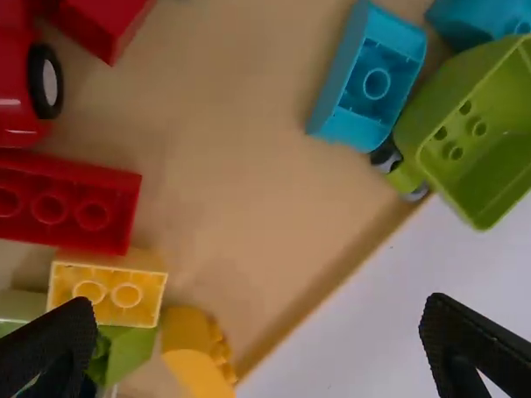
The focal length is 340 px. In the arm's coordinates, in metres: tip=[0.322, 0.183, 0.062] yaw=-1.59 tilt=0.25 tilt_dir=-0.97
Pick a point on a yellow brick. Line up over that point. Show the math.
Yellow brick: at (106, 288)
Where the gripper would land: (223, 206)
Offset right in the picture ≈ -0.057 m
Offset up in the picture ≈ -0.030 m
Picture right, in the arm's axes = (cos(yaw), sin(yaw)) = (cos(-1.59), sin(-1.59)) = (-0.019, -1.000)
Picture up, in the arm's axes = (-sin(yaw), cos(yaw)) = (1.000, -0.019)
Move = offset right × picture right + offset up × picture up = -0.057 × (-0.019, -1.000) + (-0.030) × (1.000, -0.019) = (-0.029, 0.058) m
New position = tip + move = (0.322, 0.183) + (-0.029, 0.058) = (0.293, 0.241) m
Distance to move = √((-0.029)² + 0.058²) = 0.065 m
Lined up before the move (within 0.02 m)? 0.065 ≥ 0.02, so no
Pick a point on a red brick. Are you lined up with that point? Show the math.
Red brick: at (49, 204)
Where the gripper would land: (223, 206)
Offset right in the picture ≈ -0.074 m
Offset up in the picture ≈ 0.014 m
Picture right, in the arm's axes = (cos(yaw), sin(yaw)) = (cos(-1.59), sin(-1.59)) = (-0.019, -1.000)
Picture up, in the arm's axes = (-sin(yaw), cos(yaw)) = (1.000, -0.019)
Move = offset right × picture right + offset up × picture up = -0.074 × (-0.019, -1.000) + 0.014 × (1.000, -0.019) = (0.015, 0.074) m
New position = tip + move = (0.322, 0.183) + (0.015, 0.074) = (0.337, 0.257) m
Distance to move = √(0.015² + 0.074²) = 0.076 m
Lined up (within 0.02 m)? 0.076 ≥ 0.02, so no
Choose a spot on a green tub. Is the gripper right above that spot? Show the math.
Green tub: at (488, 134)
Where the gripper would land: (223, 206)
Offset right in the picture ≈ 0.130 m
Offset up in the picture ≈ 0.037 m
Picture right, in the arm's axes = (cos(yaw), sin(yaw)) = (cos(-1.59), sin(-1.59)) = (-0.019, -1.000)
Picture up, in the arm's axes = (-sin(yaw), cos(yaw)) = (1.000, -0.019)
Move = offset right × picture right + offset up × picture up = 0.130 × (-0.019, -1.000) + 0.037 × (1.000, -0.019) = (0.035, -0.131) m
New position = tip + move = (0.322, 0.183) + (0.035, -0.131) = (0.357, 0.052) m
Distance to move = √(0.035² + (-0.131)²) = 0.136 m
Lined up (within 0.02 m)? 0.136 ≥ 0.02, so no
